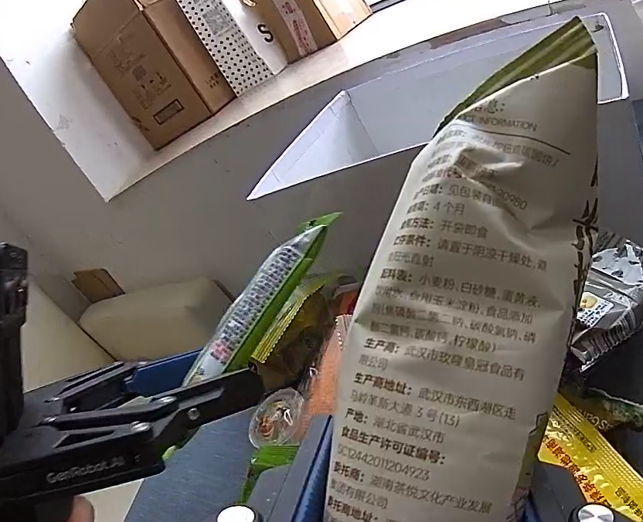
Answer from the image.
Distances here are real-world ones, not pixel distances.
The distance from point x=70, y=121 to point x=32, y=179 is 0.24 metres.
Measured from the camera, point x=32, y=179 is 1.05 metres away.
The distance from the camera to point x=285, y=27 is 0.88 metres.
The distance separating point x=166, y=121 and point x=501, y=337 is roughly 1.05 metres.
